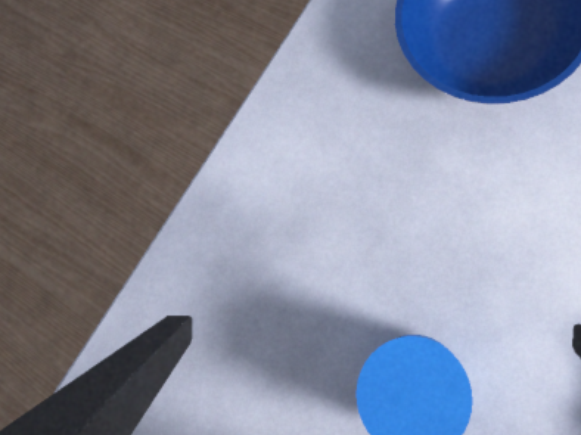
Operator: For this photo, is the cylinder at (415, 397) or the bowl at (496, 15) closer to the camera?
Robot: The closer one is the cylinder.
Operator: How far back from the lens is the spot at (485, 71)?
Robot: 0.223 metres.
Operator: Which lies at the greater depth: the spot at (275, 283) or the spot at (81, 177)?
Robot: The spot at (81, 177) is further away.
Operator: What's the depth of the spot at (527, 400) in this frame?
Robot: About 0.198 metres from the camera.
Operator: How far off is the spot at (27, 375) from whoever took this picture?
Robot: 1.313 metres or so.
